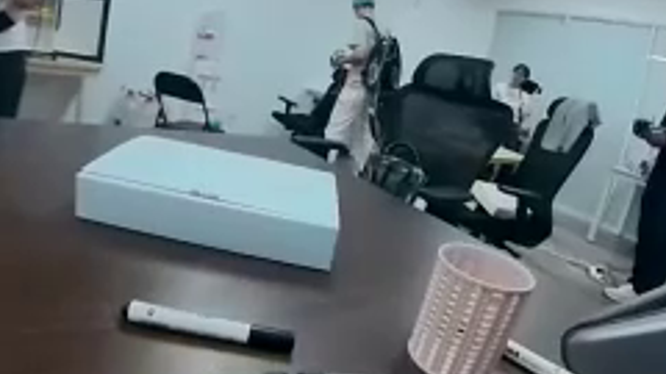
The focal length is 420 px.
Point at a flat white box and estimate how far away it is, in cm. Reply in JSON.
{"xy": [212, 195], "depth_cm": 49.3}
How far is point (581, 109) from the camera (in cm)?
201.3
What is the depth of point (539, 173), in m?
2.13
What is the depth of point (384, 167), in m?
1.54
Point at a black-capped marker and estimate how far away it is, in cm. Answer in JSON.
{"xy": [206, 331], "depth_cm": 32.6}
